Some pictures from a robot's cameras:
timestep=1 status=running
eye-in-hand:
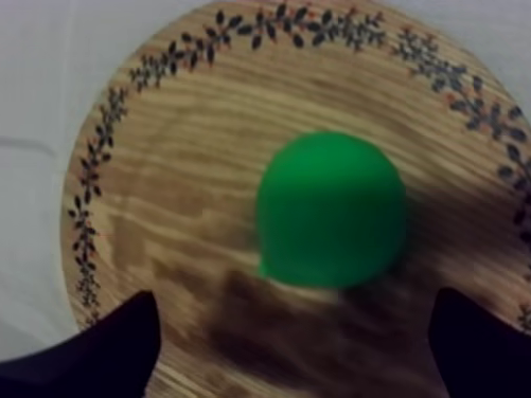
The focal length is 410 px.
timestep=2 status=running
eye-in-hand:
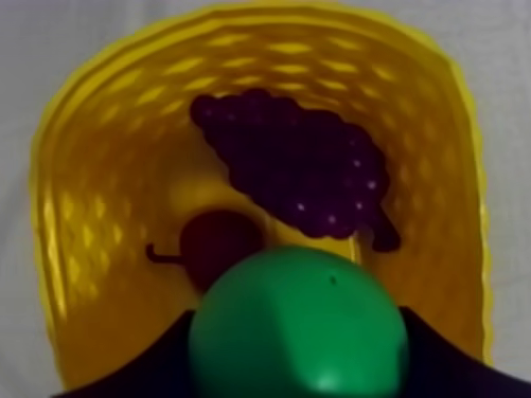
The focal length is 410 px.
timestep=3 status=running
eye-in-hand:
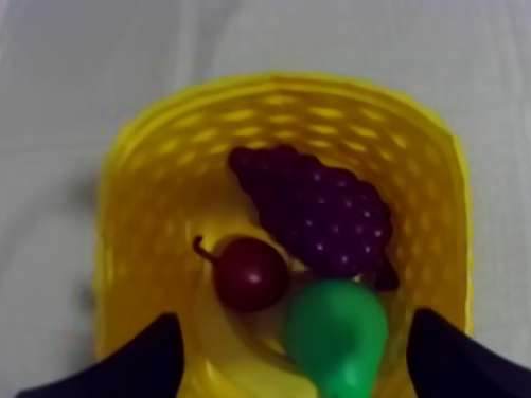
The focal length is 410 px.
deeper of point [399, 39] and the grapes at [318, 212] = point [399, 39]
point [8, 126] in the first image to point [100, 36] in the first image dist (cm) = 14
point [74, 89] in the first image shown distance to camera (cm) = 28
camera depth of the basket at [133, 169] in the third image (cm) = 23
